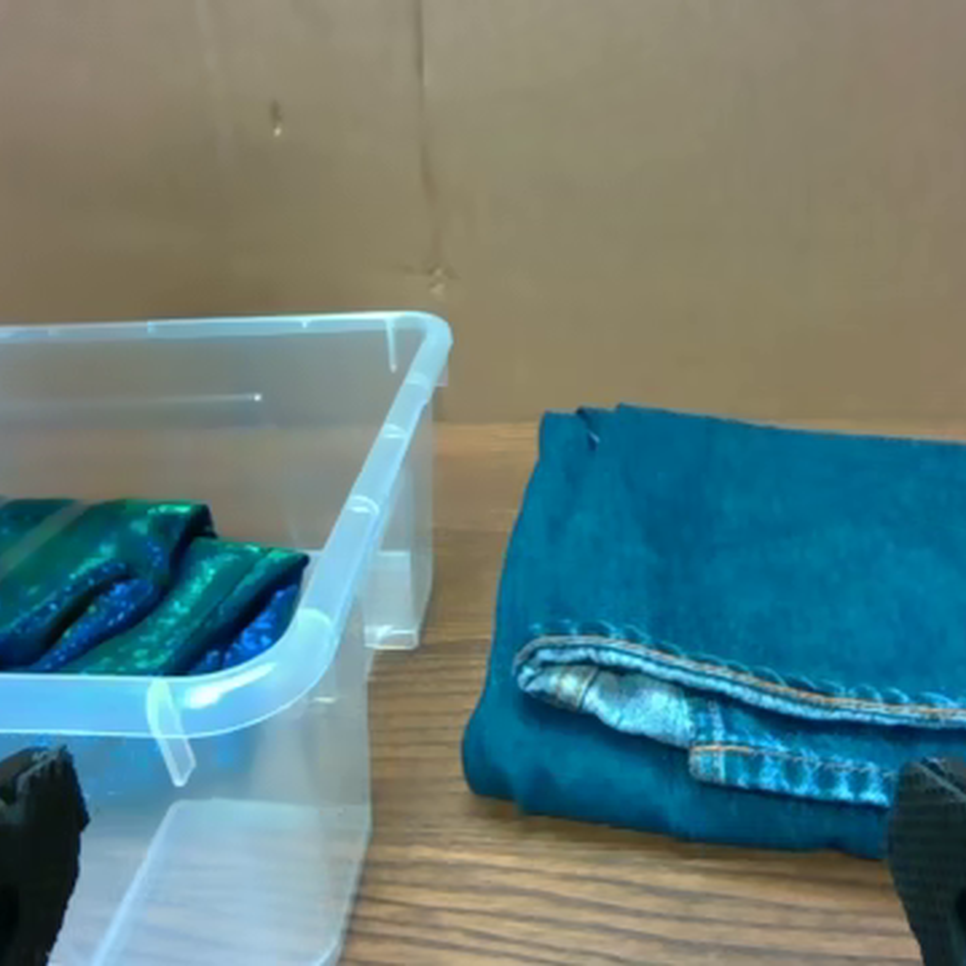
Along the gripper's axis, how far is the container seen at <242, 414> ahead of the jaws, in mm? Tell me briefly.
=> 346 millimeters from the fingertips.
Sideways move to line up with the container seen at <242, 414>, please. [mm] Tell me briefly.
=> Estimate: 125 millimeters left.
Fingertips to the cloth seen at <809, 607>: how far, in mm? Tell me briefly.
=> About 277 millimeters straight-line.
